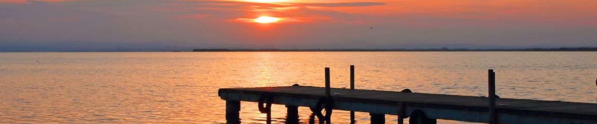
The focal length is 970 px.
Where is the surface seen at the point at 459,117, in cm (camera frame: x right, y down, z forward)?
(321, 112, 1931)

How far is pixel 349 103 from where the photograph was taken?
22917 millimetres

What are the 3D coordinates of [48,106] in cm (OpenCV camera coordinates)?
(-875, 159, 3499)

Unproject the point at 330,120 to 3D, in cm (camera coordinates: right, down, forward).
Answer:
(78, 145, 2399)

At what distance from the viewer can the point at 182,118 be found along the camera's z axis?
28.9m

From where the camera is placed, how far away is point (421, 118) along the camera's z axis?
799 inches

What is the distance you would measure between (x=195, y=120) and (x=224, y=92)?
1213 millimetres

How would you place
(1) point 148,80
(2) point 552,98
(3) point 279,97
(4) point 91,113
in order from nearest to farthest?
(3) point 279,97 < (4) point 91,113 < (2) point 552,98 < (1) point 148,80

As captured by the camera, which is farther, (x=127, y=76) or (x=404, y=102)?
(x=127, y=76)

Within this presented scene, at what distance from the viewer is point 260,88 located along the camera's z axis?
27.6 m

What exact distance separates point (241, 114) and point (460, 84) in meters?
31.0

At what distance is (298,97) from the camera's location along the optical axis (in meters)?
25.0

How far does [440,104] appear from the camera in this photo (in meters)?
19.9

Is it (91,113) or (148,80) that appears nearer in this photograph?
(91,113)

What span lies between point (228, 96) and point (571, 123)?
12.6 meters

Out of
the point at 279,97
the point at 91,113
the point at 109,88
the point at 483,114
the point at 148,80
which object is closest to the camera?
the point at 483,114

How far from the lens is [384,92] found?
25.6 metres

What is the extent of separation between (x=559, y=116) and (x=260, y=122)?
37.9 feet

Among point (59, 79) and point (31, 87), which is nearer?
point (31, 87)

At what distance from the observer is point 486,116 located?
61.3 ft

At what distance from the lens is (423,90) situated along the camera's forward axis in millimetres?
50813

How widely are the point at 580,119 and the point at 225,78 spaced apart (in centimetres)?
5655

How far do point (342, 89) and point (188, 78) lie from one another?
43.3 m
